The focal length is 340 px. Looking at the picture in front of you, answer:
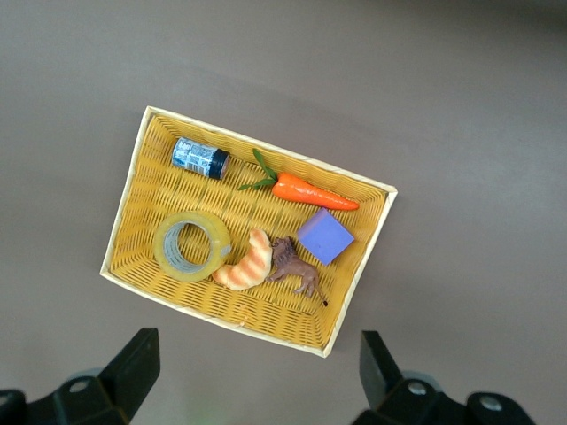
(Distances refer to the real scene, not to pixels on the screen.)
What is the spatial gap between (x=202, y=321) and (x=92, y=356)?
0.218 meters

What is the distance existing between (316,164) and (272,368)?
380 millimetres

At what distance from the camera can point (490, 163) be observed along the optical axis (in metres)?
0.564

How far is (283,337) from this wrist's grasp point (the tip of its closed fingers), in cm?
40.7

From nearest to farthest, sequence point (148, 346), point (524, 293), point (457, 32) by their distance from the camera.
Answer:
1. point (148, 346)
2. point (457, 32)
3. point (524, 293)

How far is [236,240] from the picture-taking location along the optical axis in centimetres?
58.6

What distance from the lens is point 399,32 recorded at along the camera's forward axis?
0.538 m

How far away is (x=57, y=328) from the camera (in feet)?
2.027

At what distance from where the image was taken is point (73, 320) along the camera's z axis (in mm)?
616

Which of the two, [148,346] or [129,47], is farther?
[129,47]

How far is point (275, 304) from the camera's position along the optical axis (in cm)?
59.6

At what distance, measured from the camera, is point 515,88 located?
54.7cm

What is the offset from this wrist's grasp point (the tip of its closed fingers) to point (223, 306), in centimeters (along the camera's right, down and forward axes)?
(-9.2, 9.4, 40.2)

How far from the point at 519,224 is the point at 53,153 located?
0.799 meters

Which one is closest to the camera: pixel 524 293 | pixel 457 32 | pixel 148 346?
pixel 148 346

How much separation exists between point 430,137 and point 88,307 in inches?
26.12

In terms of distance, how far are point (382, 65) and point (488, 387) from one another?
1.956ft

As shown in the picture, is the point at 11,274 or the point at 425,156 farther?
the point at 11,274

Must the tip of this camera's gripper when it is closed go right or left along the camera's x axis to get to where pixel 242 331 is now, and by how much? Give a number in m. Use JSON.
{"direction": "left", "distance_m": 0.057}

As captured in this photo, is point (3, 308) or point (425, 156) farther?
point (3, 308)

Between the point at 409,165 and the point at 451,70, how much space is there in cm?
16.3

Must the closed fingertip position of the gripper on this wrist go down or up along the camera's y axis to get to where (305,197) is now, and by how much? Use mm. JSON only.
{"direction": "up", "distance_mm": 86}

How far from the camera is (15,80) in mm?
560

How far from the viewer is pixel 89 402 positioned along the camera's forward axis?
0.098 m

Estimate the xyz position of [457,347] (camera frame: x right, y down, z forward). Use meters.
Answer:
(0.307, 0.239, 0.607)

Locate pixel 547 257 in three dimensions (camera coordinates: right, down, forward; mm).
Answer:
(450, 75, 583)

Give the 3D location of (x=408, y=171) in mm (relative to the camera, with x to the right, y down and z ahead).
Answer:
(204, -71, 568)
